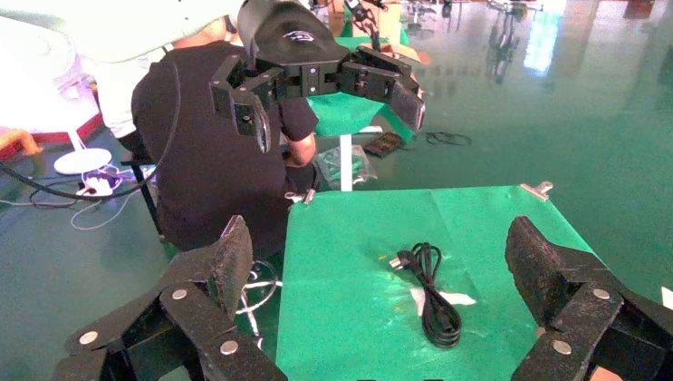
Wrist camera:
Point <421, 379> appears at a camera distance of 53cm.
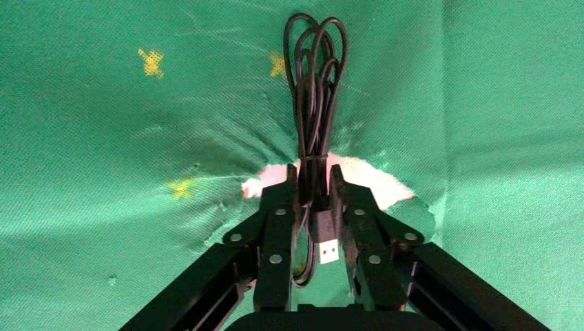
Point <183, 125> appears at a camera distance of 16cm.
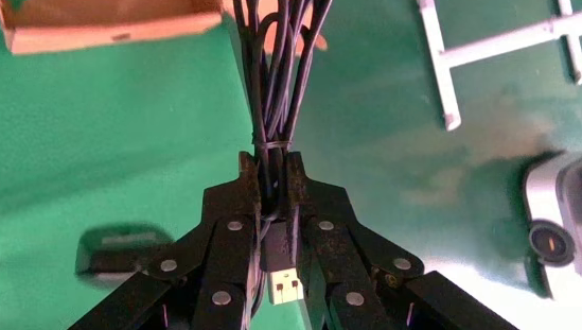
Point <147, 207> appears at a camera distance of 41cm.
